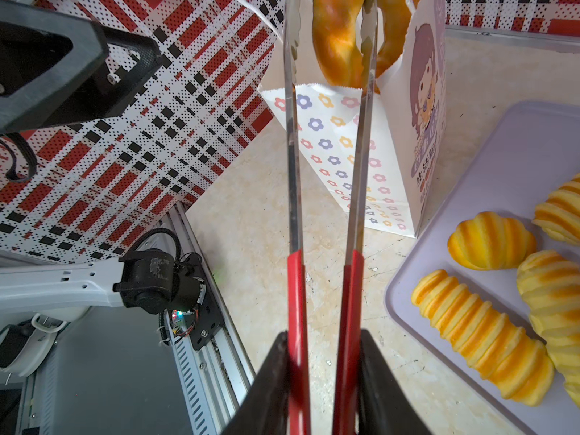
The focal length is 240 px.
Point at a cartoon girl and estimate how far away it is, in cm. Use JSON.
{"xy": [423, 67], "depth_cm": 21.4}
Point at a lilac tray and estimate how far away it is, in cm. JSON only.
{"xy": [547, 139], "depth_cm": 34.8}
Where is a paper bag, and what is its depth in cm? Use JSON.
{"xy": [409, 103], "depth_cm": 20.7}
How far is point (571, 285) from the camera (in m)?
0.238
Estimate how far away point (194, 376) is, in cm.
43.1
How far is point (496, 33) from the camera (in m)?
0.503
